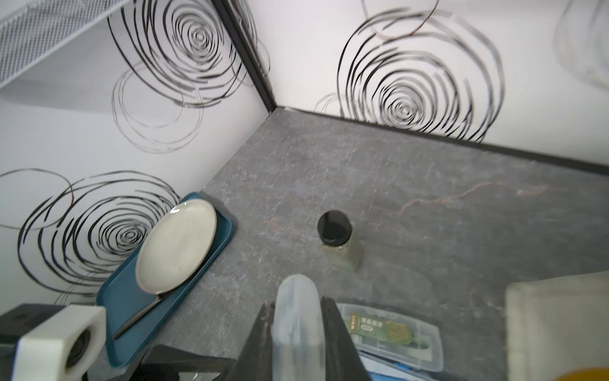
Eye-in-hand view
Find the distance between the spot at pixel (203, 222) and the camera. Roughly 47.8 centimetres from the viewpoint.
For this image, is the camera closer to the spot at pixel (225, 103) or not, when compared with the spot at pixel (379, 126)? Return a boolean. false
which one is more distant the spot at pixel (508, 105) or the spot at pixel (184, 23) It would be the spot at pixel (184, 23).
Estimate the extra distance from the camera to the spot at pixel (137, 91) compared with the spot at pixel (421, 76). Roughly 8.9 centimetres.
